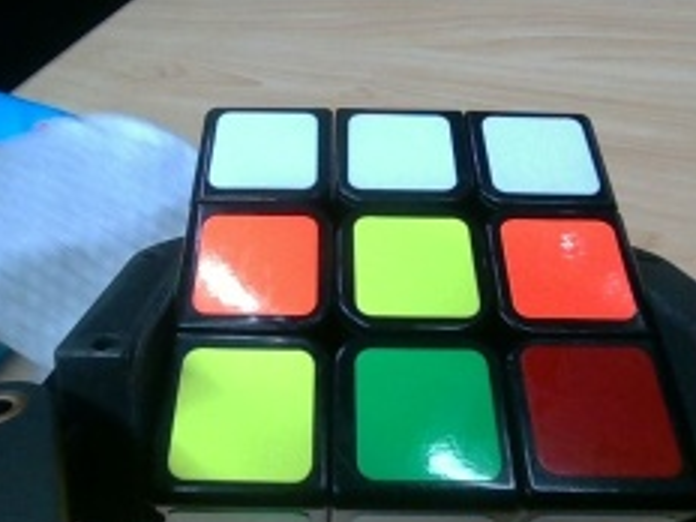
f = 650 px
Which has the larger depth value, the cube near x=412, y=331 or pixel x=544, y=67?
Pixel x=544, y=67 is further.
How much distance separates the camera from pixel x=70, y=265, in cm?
Estimated at 13.4 centimeters.
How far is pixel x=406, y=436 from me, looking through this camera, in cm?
Its depth is about 7.0 centimeters.
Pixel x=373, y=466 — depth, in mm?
That's 68 millimeters.
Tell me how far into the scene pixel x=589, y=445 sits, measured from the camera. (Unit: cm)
Looks like 6.9 centimeters.
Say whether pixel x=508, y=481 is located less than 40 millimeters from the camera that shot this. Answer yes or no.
No.
